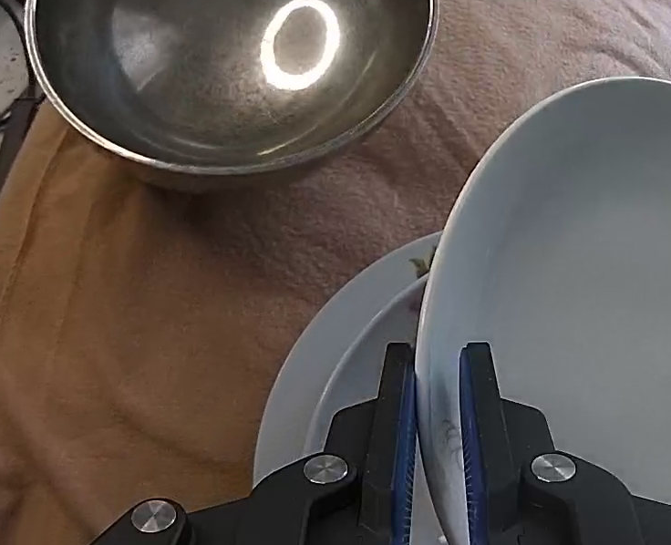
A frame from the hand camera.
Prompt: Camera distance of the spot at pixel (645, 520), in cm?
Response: 6.5 centimetres

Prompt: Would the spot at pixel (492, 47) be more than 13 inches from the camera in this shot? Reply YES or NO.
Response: NO

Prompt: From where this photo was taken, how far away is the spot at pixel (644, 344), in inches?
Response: 5.7 inches

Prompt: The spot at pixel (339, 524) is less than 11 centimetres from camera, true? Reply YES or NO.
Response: YES

